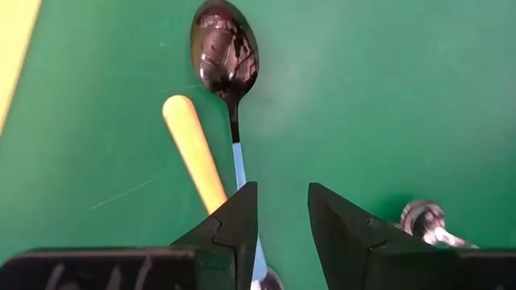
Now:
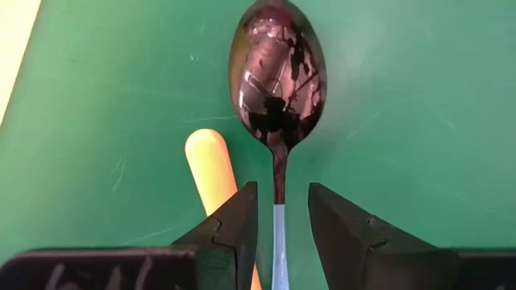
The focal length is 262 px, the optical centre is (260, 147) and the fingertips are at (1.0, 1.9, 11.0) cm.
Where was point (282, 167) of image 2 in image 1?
[235, 114]
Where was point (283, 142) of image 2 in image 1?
[233, 98]
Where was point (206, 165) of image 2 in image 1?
[180, 120]
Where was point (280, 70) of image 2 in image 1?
[227, 51]
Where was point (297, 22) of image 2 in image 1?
[236, 17]
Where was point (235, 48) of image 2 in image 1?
[192, 38]
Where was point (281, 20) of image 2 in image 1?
[224, 16]
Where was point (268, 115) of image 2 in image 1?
[222, 81]
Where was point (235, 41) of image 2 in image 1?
[192, 33]
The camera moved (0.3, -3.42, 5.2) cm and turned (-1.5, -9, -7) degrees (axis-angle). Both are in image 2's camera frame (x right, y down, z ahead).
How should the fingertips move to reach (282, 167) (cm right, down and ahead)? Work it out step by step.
Same point in image 1: (235, 114)
Lens distortion: small
Corrected for the turn = (235, 114) rotated by (1.5, 9, 7) degrees = (281, 107)
Disparity in y = 107 - 167 = -60 px
Pixels from centre = 107 - 147 = -40 px
Depth = (focal length * move down - pixels from centre * move ahead) / disparity = (262 * (-3.42) - (-40) * 5.2) / (-60) = (-896.04 - (-208)) / (-60) = -688.04 / (-60) = 11.5 cm
Right of the camera = (x - centre x) * depth / focal length = (282 - 260) * 11.5 / 262 = 1.0 cm
Down from the camera = (y - centre y) * depth / focal length = (167 - 147) * 11.5 / 262 = 0.9 cm
Offset = (right, down, depth) - fingertips = (1.0, 0.9, 11.5) - (1.0, 1.9, 11.0) = (0.0, -1.0, 0.5) cm
Between the fingers? maybe
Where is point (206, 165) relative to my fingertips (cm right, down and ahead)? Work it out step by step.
Same point in image 1: (180, 120)
Lens distortion: small
Corrected for the turn = (180, 120) rotated by (1.5, 9, 7) degrees = (227, 107)
Disparity in y = 107 - 165 = -58 px
Pixels from centre = 107 - 147 = -40 px
Depth = (focal length * move down - pixels from centre * move ahead) / disparity = (262 * (-3.42) - (-40) * 5.2) / (-58) = (-896.04 - (-208)) / (-58) = -688.04 / (-58) = 11.9 cm
Right of the camera = (x - centre x) * depth / focal length = (206 - 260) * 11.9 / 262 = -2.5 cm
Down from the camera = (y - centre y) * depth / focal length = (165 - 147) * 11.9 / 262 = 0.8 cm
Offset = (right, down, depth) - fingertips = (-2.5, 0.8, 11.9) - (1.0, 1.9, 11.0) = (-3.5, -1.1, 0.9) cm
Between the fingers? maybe
